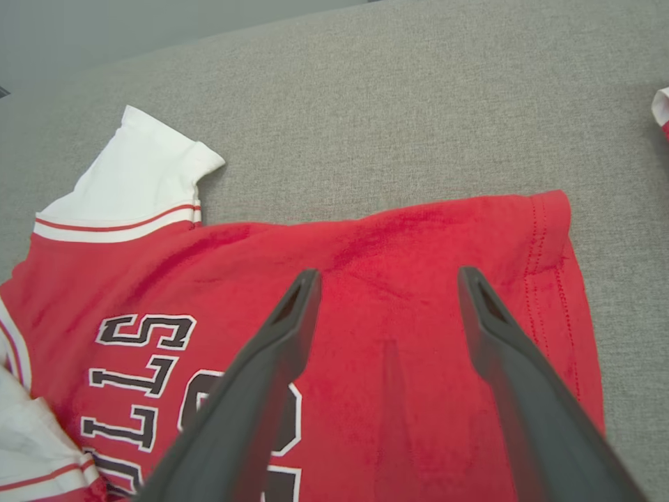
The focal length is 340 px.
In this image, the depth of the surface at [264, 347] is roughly 7.9 centimeters.
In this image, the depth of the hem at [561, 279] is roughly 17.3 centimeters.
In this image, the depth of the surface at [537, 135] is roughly 20.8 centimeters.
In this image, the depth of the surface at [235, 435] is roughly 6.3 centimeters.
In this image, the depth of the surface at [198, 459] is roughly 5.9 centimeters.
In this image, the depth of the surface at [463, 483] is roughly 15.9 centimeters.
